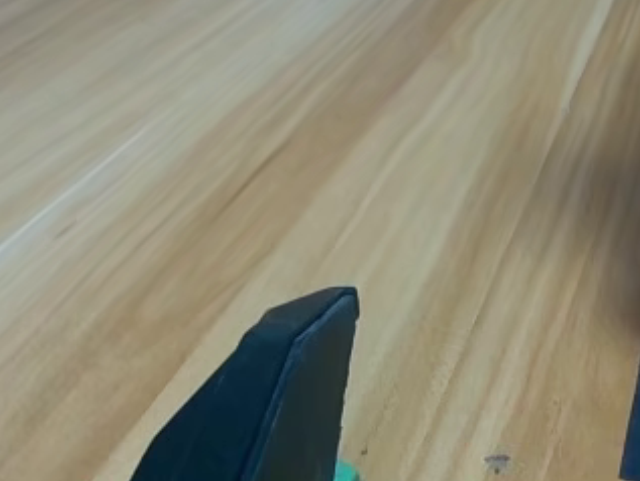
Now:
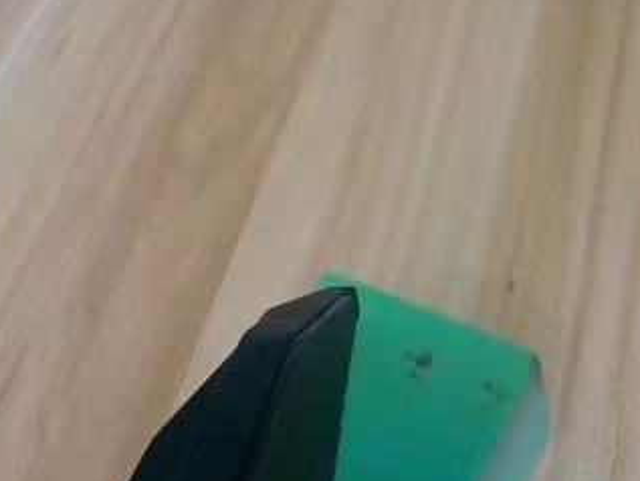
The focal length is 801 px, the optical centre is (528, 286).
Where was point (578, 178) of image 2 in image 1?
[433, 386]
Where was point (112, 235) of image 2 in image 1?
[65, 368]
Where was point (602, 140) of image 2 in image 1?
[458, 362]
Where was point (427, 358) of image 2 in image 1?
hidden
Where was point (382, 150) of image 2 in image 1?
hidden
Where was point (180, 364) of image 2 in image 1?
[91, 471]
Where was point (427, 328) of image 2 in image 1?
hidden
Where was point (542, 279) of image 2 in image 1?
[389, 452]
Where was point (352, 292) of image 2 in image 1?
on the gripper
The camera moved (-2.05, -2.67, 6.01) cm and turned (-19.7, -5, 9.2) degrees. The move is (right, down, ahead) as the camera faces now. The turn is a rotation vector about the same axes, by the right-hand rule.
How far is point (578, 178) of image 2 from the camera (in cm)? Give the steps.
In image 1: (433, 386)
Lens distortion: small
Without the rotation = (433, 386) rotated by (19.7, 5, -9.2) degrees = (498, 117)
Parallax in x = 498 - 578 = -80 px
Pixels from centre = 498 - 528 = -30 px
Depth = (focal length · move right - pixels from centre · move ahead) / parallax = (801 · (-2.05) - (-30) · 6.01) / (-80) = (-1642.05 - (-180.3)) / (-80) = -1461.75 / (-80) = 18.3 cm
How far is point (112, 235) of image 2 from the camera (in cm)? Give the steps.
In image 1: (65, 368)
Lens distortion: small
Without the rotation = (65, 368) rotated by (19.7, 5, -9.2) degrees = (147, 158)
Parallax in y = 158 - 235 = -77 px
Pixels from centre = 158 - 286 = -128 px
Depth = (focal length · move down - pixels from centre · move ahead) / parallax = (801 · (-2.67) - (-128) · 6.01) / (-77) = (-2138.67 - (-769.28)) / (-77) = -1369.39 / (-77) = 17.8 cm
